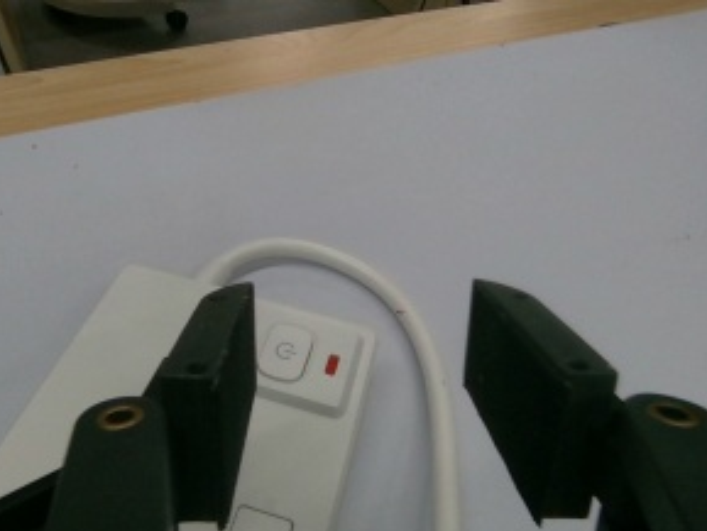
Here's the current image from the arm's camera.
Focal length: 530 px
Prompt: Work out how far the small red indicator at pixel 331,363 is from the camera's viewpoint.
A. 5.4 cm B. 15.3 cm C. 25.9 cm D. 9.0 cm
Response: B

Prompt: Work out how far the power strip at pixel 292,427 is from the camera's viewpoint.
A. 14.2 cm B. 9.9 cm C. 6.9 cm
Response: A

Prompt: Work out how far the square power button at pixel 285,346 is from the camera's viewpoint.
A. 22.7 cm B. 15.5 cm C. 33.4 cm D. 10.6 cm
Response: B

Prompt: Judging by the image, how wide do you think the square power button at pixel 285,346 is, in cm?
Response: 1.3 cm

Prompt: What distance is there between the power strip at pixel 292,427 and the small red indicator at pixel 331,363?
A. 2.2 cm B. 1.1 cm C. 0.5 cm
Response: A

